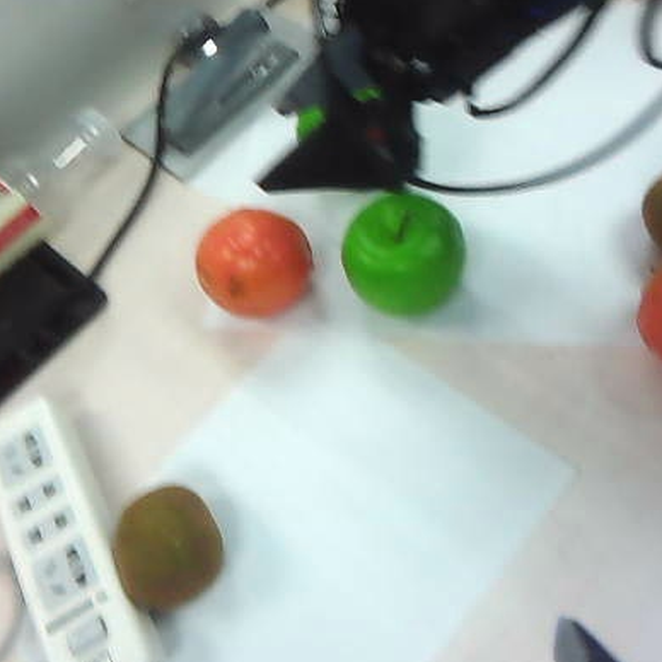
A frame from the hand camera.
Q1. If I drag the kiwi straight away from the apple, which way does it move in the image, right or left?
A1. Left

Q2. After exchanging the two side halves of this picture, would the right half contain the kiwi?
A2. Yes

